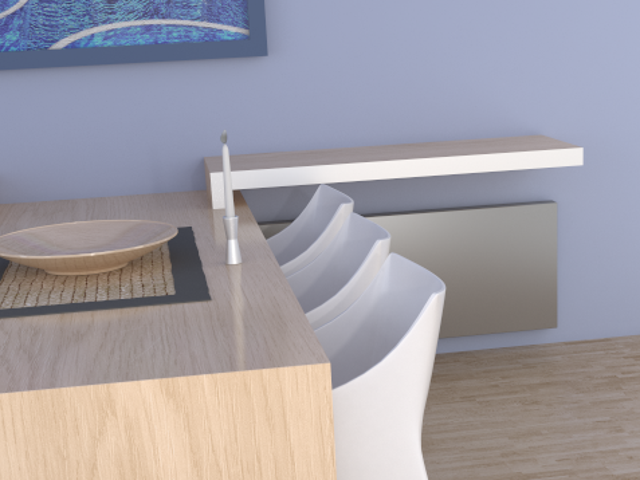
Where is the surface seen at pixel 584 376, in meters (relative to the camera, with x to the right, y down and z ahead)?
(0.97, 0.50, 4.33)

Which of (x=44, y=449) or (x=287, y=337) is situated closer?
(x=44, y=449)

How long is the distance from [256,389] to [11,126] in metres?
2.45

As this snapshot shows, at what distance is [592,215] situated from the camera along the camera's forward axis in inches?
185

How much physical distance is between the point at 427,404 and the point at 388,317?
139 cm

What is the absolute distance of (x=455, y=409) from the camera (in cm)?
404

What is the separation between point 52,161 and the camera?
14.4ft

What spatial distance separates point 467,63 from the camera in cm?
452

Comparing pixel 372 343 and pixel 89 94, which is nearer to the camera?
pixel 372 343

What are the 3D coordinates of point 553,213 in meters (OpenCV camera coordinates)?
(0.90, -0.10, 4.59)

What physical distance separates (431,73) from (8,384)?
2676 mm

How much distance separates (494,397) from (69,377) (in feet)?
7.35

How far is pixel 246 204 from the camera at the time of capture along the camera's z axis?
4.08 meters

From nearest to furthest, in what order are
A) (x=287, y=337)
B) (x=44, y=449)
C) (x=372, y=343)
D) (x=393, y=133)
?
(x=44, y=449), (x=287, y=337), (x=372, y=343), (x=393, y=133)

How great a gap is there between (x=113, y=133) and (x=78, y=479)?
2.37 meters

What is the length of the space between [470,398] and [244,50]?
58.2 inches

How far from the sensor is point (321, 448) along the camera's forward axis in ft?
7.33

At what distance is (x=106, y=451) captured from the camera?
218 cm

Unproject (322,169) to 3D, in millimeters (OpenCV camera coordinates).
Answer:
(10, -235, 4048)

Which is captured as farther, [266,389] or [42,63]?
[42,63]

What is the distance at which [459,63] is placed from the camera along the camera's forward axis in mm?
4516

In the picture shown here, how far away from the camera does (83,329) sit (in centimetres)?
255

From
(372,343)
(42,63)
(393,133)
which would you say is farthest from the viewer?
(393,133)
